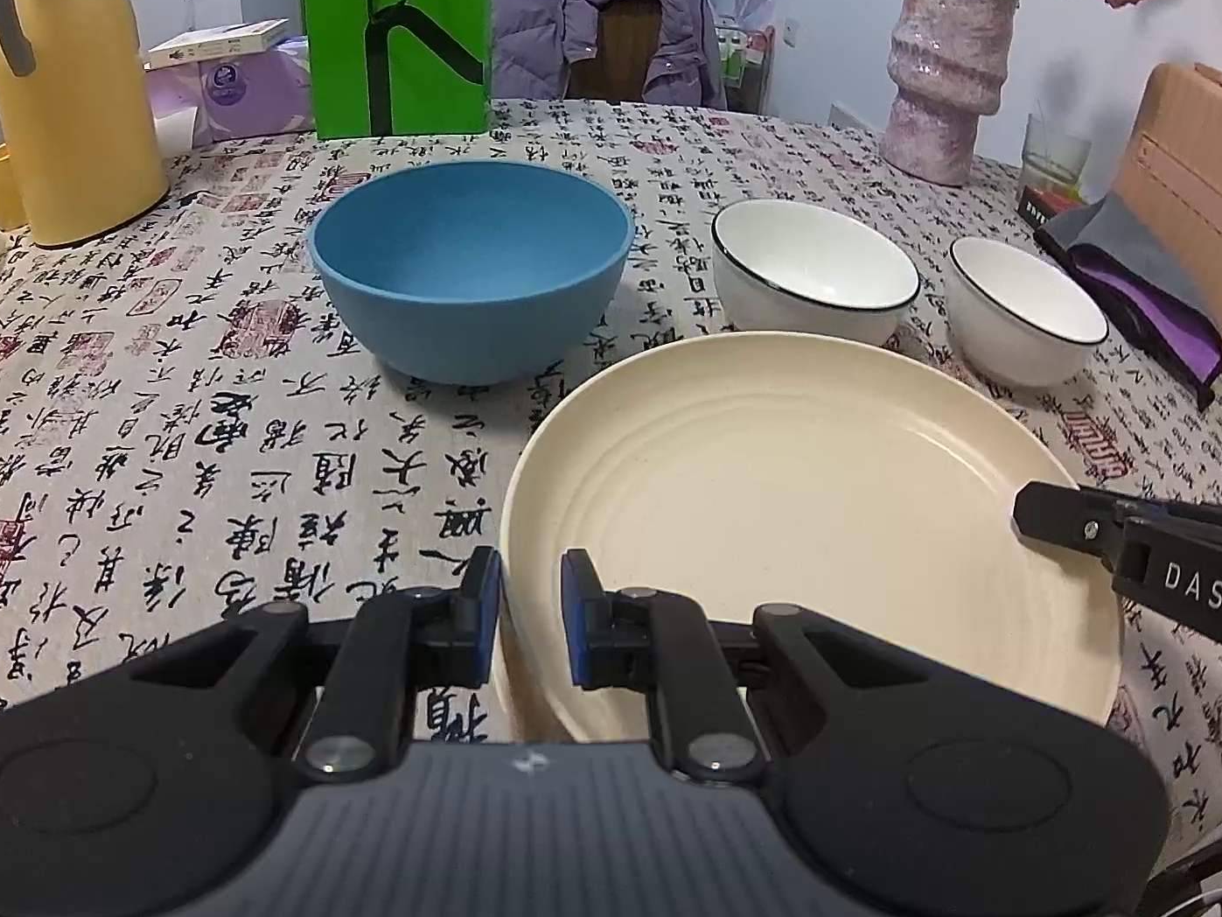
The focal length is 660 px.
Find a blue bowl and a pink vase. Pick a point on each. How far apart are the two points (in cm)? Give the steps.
Blue bowl: at (471, 275), depth: about 36.6 cm
Pink vase: at (947, 73), depth: about 51.7 cm
Offset across the image: about 53.9 cm
Depth offset = 51.7 - 36.6 = 15.1 cm
Total distance = sqrt(offset across the image^2 + depth offset^2) = sqrt(53.9^2 + 15.1^2) = 56.0 cm
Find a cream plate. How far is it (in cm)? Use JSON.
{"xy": [799, 520], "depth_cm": 20.6}
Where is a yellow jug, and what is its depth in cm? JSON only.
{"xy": [68, 65], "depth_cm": 36.6}
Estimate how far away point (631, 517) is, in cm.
20.3
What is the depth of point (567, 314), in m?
0.268
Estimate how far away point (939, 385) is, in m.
0.217
